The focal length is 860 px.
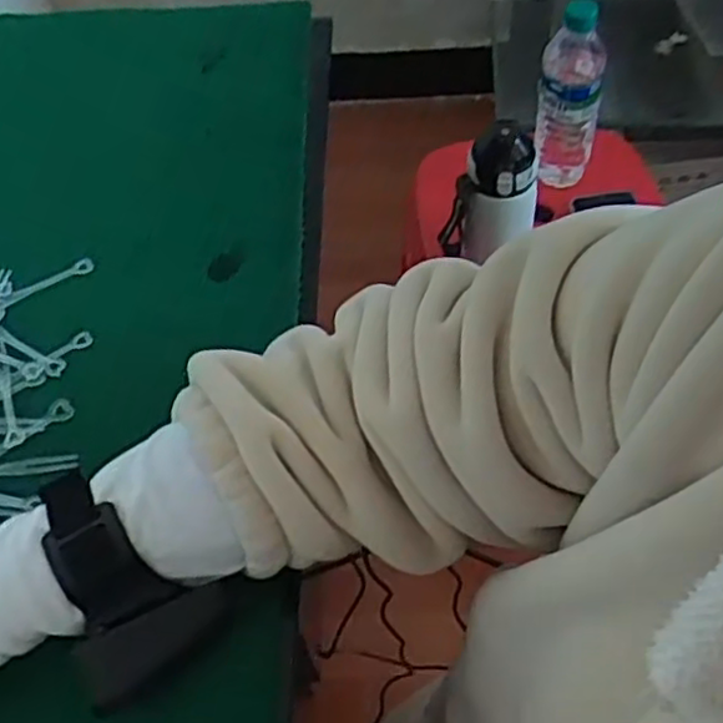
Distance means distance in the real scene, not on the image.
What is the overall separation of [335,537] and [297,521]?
2.2 cm

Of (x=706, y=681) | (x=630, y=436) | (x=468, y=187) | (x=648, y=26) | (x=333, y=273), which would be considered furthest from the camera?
(x=333, y=273)

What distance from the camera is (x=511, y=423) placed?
35.4cm

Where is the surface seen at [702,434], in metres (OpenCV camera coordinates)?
(0.111, 0.024, 0.276)

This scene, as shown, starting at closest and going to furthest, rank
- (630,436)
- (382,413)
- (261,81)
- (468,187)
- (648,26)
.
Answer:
(630,436) < (382,413) < (261,81) < (468,187) < (648,26)

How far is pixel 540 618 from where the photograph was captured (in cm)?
35.1

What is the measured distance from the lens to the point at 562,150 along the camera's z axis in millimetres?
928

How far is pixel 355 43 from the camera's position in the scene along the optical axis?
5.834 feet

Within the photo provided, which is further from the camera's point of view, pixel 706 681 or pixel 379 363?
pixel 379 363

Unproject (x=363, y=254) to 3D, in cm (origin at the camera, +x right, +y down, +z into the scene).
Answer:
(0.3, -19.3, 154.6)

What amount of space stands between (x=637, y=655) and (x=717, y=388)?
9.9 centimetres

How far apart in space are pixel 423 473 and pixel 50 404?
245mm

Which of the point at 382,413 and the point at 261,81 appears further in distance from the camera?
the point at 261,81

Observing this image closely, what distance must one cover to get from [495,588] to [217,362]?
0.168 meters

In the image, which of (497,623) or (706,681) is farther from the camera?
(497,623)

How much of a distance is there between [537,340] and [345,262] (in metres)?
1.224

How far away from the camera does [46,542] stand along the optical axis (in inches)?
15.40

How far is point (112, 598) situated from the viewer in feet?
1.327

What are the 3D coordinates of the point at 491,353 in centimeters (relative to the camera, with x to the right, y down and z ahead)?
(5.4, -0.3, 35.4)

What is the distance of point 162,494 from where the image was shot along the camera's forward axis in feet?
1.311

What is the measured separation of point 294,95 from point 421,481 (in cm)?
49.9

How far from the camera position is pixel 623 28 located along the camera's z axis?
1.265 m

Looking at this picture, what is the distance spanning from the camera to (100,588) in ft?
1.316
